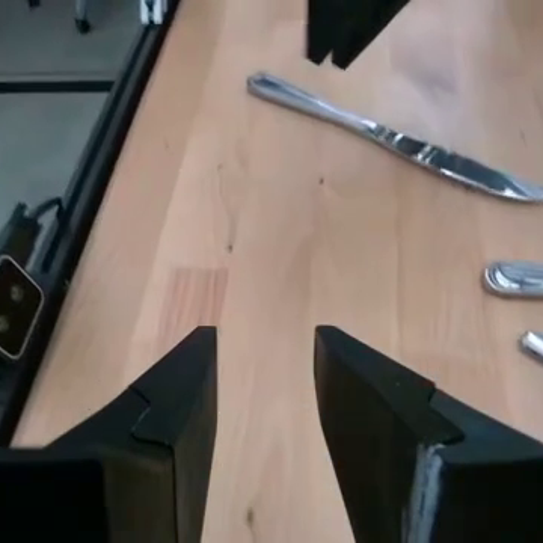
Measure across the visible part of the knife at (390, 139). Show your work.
Physical size ≈ 21.6 cm
Opposite edges: (247, 80), (541, 202)
Size in the image = √((541 − 247)² + (202 − 80)²) = 318 px
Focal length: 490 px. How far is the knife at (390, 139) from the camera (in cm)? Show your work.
Depth = focal length × physical size / size in the image = 490 × 21.6 / 318 = 33.3 cm
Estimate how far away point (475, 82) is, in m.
0.345
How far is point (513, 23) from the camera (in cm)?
37.7
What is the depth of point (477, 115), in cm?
32.8
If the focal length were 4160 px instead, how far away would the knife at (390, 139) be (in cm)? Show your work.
Depth = focal length × physical size / size in the image = 4160 × 21.6 / 318 = 282.6 cm
